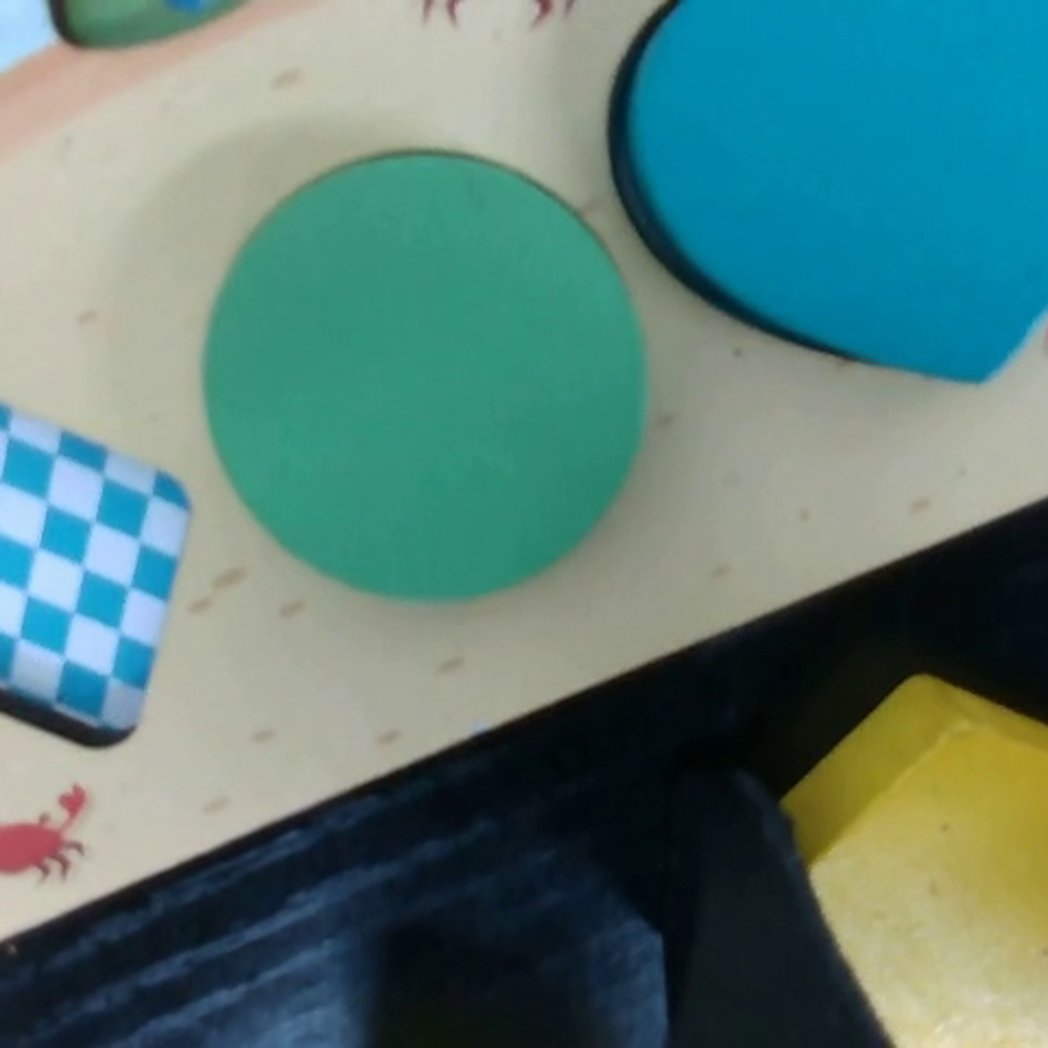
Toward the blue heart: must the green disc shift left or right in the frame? Right
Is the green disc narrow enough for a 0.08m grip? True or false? True
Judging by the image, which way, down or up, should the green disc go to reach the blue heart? Up
